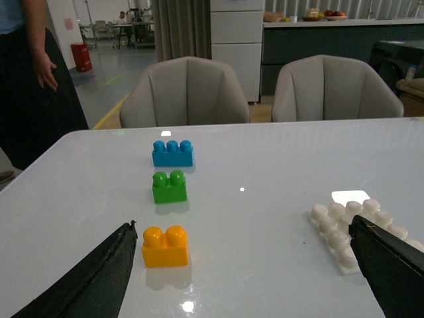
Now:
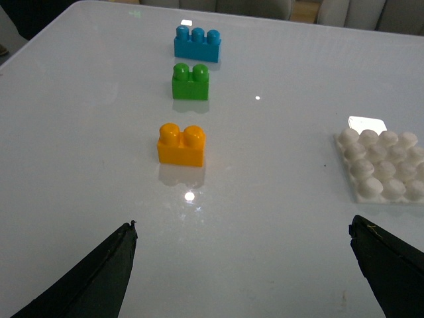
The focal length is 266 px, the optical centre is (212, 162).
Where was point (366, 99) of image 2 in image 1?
[328, 176]
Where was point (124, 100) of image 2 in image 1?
[110, 212]
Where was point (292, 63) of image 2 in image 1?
[258, 156]
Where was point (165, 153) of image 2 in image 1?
[151, 256]
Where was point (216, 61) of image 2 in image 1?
[191, 165]
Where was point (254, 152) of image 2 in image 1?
[236, 241]
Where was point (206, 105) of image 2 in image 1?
[186, 205]
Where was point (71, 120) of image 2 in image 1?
[59, 239]
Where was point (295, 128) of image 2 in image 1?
[270, 212]
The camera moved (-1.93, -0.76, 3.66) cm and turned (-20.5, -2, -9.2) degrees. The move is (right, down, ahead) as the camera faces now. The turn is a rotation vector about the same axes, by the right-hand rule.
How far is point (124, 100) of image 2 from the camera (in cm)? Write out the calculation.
In image 1: (110, 212)
Lens distortion: small
With the camera's turn undone = (110, 212) rotated by (20.5, 2, 9.2) degrees = (121, 100)
Disparity in x = 121 − 124 = -3 px, too small to triangulate
Depth ≈ 46.8 cm
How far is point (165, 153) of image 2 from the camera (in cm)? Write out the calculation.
In image 1: (151, 256)
Lens distortion: small
With the camera's turn undone = (151, 256) rotated by (20.5, 2, 9.2) degrees = (158, 148)
Disparity in x = 158 − 165 = -7 px, too small to triangulate
Depth ≈ 36.0 cm
